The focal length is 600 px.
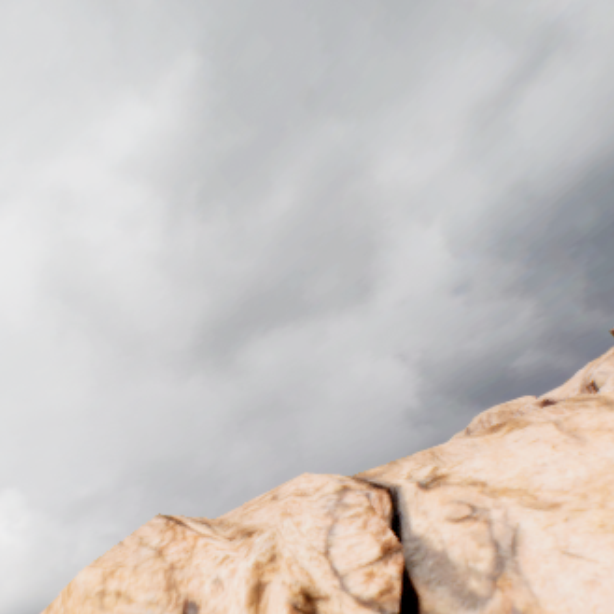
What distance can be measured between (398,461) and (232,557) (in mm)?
5362

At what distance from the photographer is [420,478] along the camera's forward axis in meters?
11.1

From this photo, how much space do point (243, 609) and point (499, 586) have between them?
3973 millimetres

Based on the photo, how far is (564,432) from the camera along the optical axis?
12.3m

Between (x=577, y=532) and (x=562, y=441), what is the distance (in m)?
2.80

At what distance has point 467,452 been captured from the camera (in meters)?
12.0

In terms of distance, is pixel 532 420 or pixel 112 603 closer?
pixel 112 603

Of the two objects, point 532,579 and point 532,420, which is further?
point 532,420

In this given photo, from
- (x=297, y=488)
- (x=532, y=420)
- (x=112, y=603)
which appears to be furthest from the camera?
(x=532, y=420)

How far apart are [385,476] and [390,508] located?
154 centimetres

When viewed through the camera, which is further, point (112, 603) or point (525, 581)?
point (525, 581)

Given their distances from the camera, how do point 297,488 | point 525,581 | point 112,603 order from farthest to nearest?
1. point 297,488
2. point 525,581
3. point 112,603

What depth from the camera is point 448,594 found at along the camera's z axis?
28.4 feet

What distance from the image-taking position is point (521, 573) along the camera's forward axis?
8.80 meters

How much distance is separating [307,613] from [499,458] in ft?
19.5

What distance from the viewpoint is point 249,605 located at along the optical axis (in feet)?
22.3

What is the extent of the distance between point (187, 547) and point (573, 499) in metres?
6.31

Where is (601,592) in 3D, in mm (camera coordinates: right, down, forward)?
(3922, 3942, 8343)

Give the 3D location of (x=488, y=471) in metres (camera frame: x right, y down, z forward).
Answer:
(3.18, 3.06, 11.06)

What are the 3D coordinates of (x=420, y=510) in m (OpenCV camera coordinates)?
(1.87, 3.56, 10.28)

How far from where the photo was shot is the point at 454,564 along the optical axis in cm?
913

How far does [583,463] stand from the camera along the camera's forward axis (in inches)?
433

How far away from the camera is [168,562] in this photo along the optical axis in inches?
295
